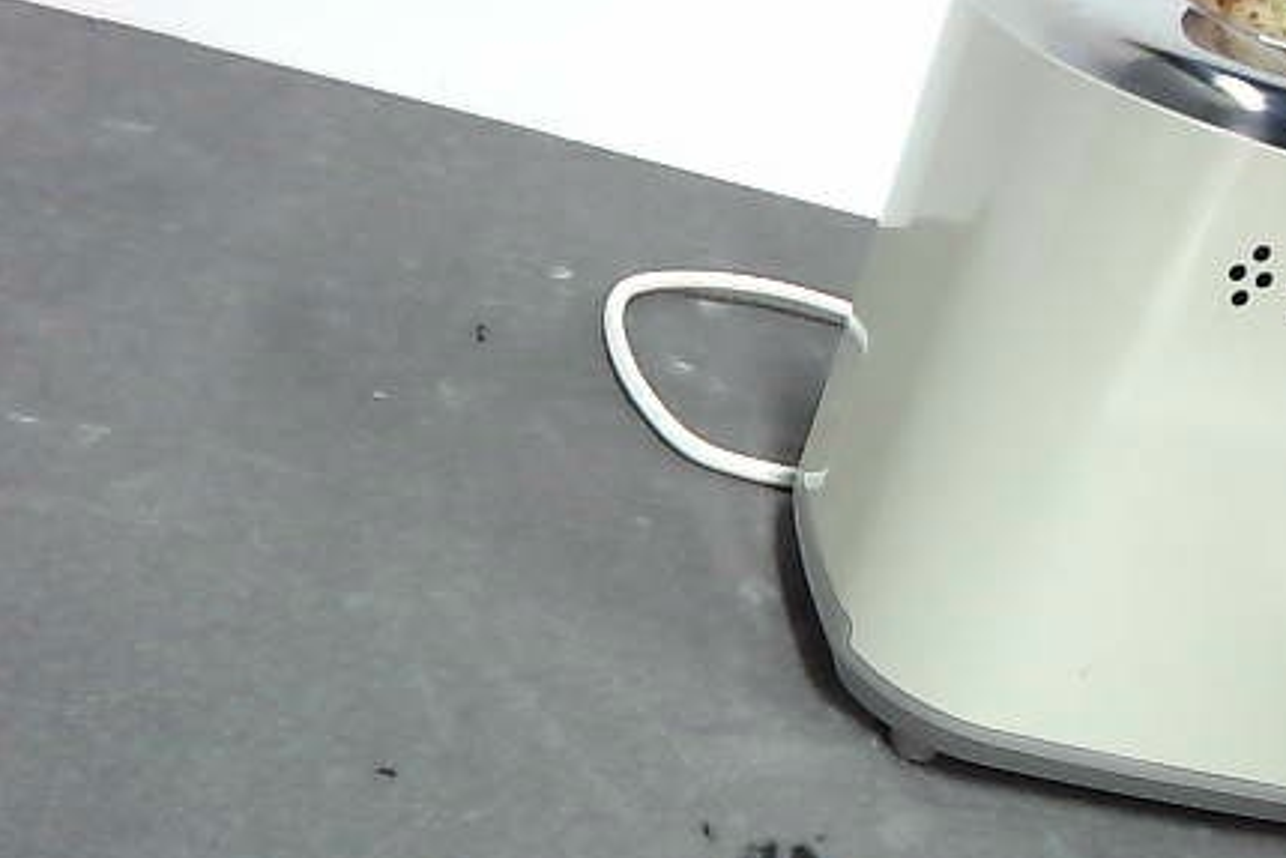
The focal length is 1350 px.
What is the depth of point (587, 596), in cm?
38.5
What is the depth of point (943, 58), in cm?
34.5
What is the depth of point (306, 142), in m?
0.624
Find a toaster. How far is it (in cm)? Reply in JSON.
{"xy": [1236, 437], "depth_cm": 29.6}
